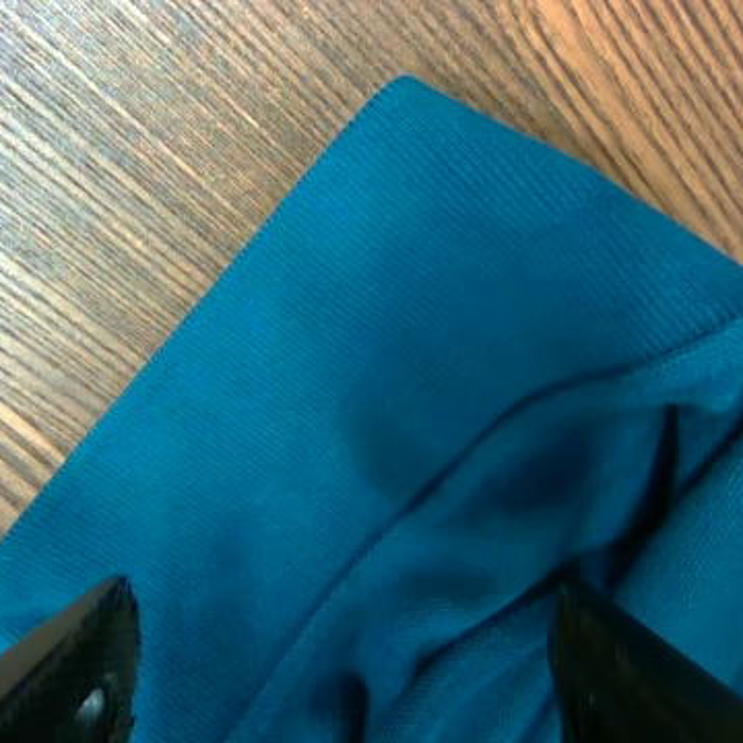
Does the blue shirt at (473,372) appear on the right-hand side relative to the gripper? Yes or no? Yes.
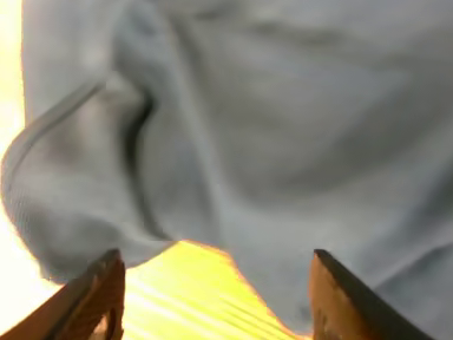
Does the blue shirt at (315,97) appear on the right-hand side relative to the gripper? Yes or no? Yes.
